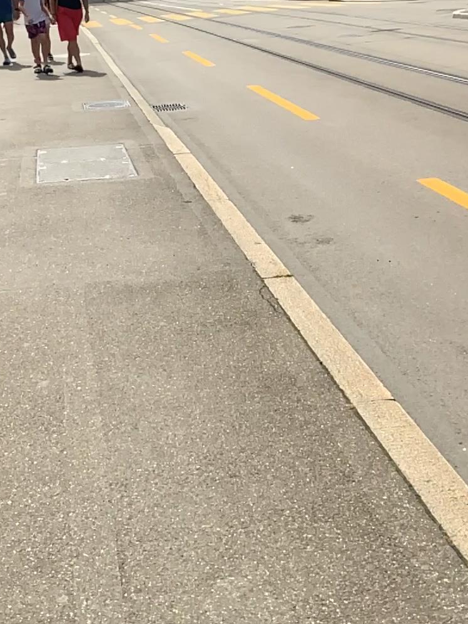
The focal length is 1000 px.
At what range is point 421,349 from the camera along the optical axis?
12.9 feet

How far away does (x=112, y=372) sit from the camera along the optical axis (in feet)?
12.2

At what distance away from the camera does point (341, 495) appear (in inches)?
112

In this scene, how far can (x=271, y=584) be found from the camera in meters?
2.48

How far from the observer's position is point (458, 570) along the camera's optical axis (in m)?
2.52

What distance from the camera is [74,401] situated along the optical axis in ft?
11.4

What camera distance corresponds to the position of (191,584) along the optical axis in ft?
8.16

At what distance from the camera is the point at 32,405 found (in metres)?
3.45

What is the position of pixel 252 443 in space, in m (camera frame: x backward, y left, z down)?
(-3.15, -0.06, 0.40)

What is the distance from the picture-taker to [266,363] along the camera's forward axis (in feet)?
12.3
